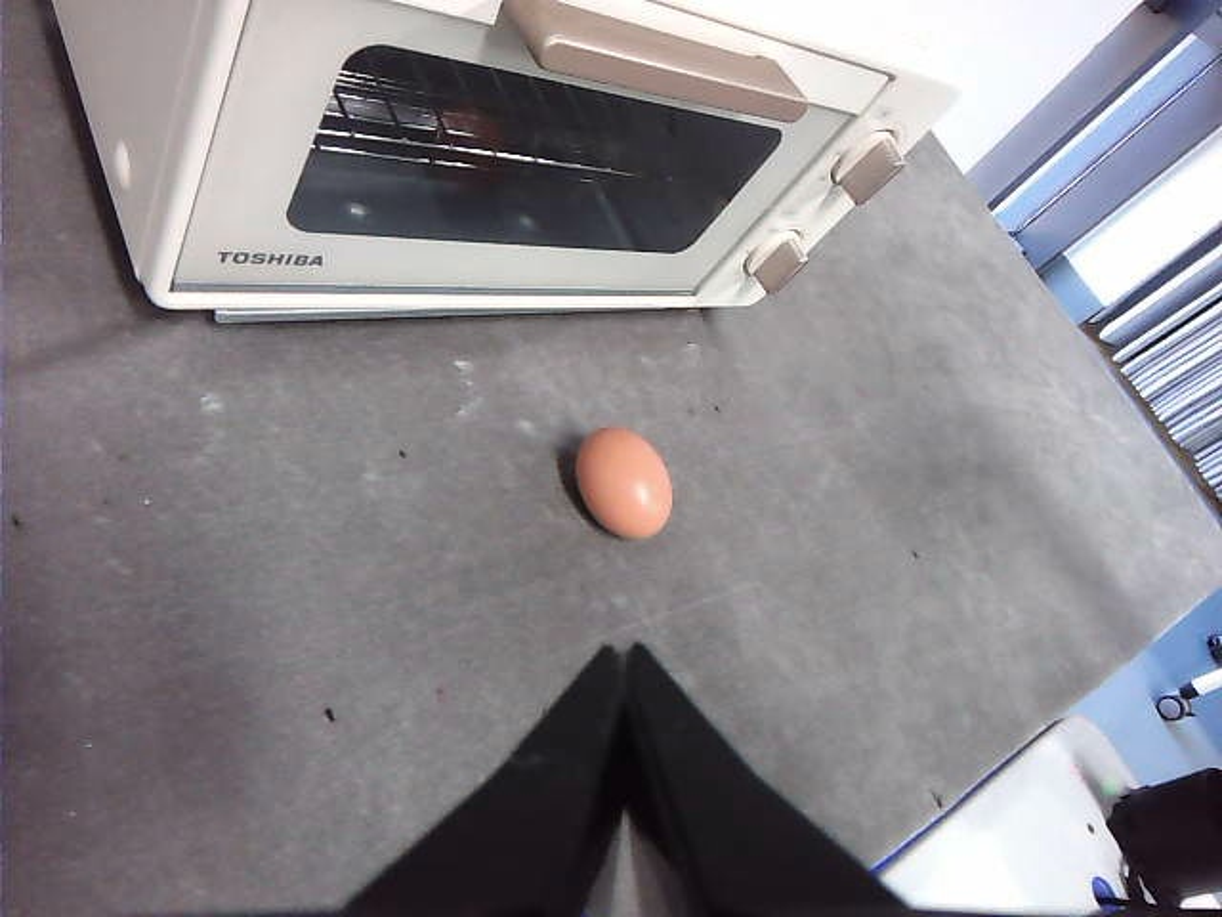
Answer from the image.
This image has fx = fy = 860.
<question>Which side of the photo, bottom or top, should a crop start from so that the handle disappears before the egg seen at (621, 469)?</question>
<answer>top</answer>
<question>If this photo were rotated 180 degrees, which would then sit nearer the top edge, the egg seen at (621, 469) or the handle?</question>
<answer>the egg</answer>
